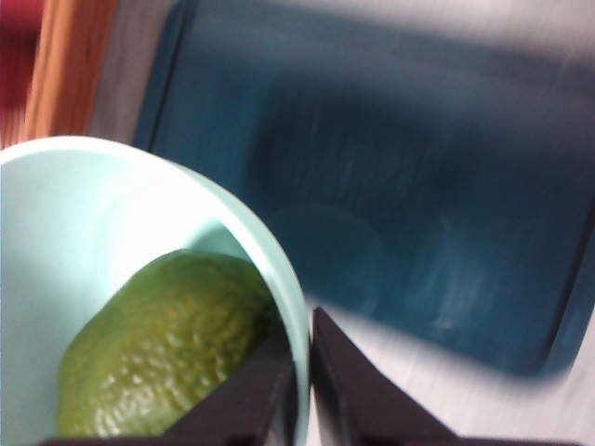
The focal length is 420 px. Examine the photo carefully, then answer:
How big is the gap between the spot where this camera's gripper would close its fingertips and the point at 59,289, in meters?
0.08

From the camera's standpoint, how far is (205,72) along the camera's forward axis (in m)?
0.25

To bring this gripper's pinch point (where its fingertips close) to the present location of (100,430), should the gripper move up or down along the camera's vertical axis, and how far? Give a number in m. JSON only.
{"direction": "down", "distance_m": 0.018}

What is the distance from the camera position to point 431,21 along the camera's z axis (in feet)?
0.72

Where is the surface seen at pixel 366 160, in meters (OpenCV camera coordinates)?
(0.034, -0.034, 0.229)

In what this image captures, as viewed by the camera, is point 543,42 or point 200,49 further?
point 200,49

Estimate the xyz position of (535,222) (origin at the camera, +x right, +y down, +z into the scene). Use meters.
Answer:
(0.114, 0.000, 0.209)

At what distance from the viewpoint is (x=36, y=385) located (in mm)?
128

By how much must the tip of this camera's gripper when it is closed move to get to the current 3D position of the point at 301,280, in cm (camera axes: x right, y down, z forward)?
(-0.3, 0.4, 11.4)

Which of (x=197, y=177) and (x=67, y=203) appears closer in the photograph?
(x=197, y=177)

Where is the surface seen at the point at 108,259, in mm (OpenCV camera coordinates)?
(-66, 13, 141)

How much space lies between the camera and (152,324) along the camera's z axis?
10.3cm

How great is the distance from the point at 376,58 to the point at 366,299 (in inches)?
5.17

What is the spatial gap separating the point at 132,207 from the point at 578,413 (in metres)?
0.23

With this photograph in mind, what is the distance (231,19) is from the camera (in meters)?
0.25

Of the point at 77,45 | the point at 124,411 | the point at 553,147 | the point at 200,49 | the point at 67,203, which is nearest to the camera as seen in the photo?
the point at 124,411

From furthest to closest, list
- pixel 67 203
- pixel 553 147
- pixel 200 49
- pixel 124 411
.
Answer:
1. pixel 200 49
2. pixel 553 147
3. pixel 67 203
4. pixel 124 411

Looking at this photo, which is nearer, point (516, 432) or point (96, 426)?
point (96, 426)

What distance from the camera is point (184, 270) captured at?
0.11 m

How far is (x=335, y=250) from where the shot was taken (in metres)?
0.23

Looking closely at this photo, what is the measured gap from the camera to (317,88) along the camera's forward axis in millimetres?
235

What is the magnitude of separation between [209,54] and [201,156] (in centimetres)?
6.1

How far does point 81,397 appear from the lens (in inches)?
3.96

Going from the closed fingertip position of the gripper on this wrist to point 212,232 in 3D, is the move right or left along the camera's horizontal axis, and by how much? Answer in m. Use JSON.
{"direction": "left", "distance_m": 0.031}

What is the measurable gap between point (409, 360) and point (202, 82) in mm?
199

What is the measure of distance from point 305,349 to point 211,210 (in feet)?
0.12

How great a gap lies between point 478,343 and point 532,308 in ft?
0.10
